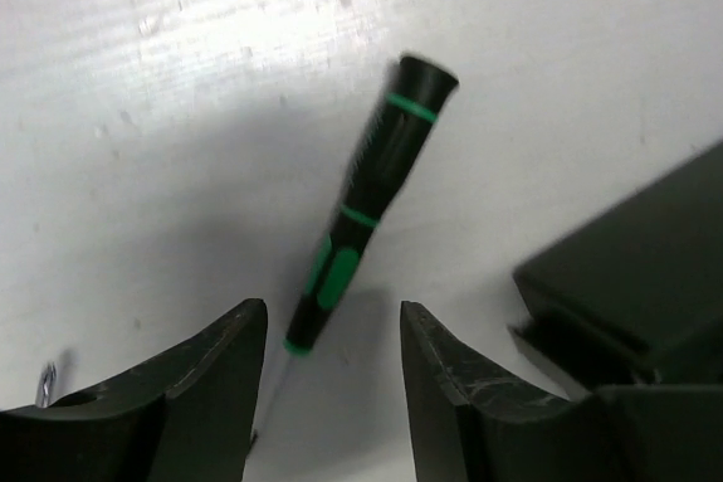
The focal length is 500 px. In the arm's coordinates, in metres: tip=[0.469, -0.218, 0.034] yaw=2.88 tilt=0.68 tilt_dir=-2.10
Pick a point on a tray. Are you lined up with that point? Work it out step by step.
Tray: at (660, 266)
Spot straight below the gripper: (328, 307)
Error right in the image: about 0.088 m
Error up in the image: about 0.017 m
Image right, in the arm's axes = (cos(yaw), sin(yaw)) = (cos(2.88), sin(2.88)) = (-0.966, 0.259)
Image up, in the arm's axes = (-sin(yaw), cos(yaw)) = (-0.259, -0.966)
Move = error right * image right + error up * image up = 0.088 * (-0.966, 0.259) + 0.017 * (-0.259, -0.966) = (-0.089, 0.006) m
Target = tip + move = (0.469, -0.218) + (-0.089, 0.006) = (0.380, -0.212) m
Distance to move = sqrt((-0.089)^2 + 0.006^2) = 0.089 m
Lined up (within 0.02 m)? 0.089 >= 0.02, so no
